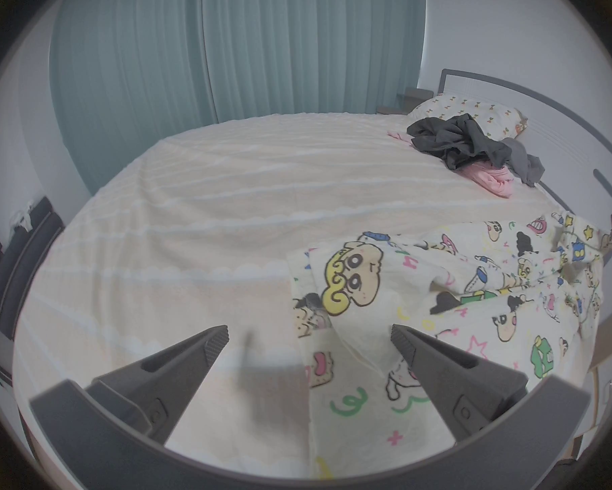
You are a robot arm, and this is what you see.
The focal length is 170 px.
Input: If you stretched a string from pixel (298, 335) straight to pixel (364, 161), how long would it be?
Options: 35.0 cm | 19.1 cm | 10.4 cm
Output: 35.0 cm
Input: How much is the distance from pixel (291, 368) to pixel (198, 157)?
Options: 52.8 cm | 112.8 cm
Output: 52.8 cm
Input: Pixel (192, 158) to pixel (231, 385), how far?
Options: 24.6 cm | 114.0 cm | 53.0 cm | 11.5 cm
Output: 53.0 cm
Input: Which has the larger distance to the camera, pixel (198, 157) or pixel (291, 368)?
Options: pixel (198, 157) | pixel (291, 368)
Output: pixel (198, 157)
Input: Camera-to-pixel (298, 335) range?
Options: 12.3 cm | 23.6 cm
Output: 12.3 cm
Input: Find the distance between pixel (364, 161) and the camera.
Options: 33.8 cm | 13.1 cm | 21.1 cm | 8.2 cm
Output: 33.8 cm
Input: If I'm looking through this camera, how far away is pixel (192, 158)?
Options: 72.1 cm | 40.7 cm
Output: 40.7 cm
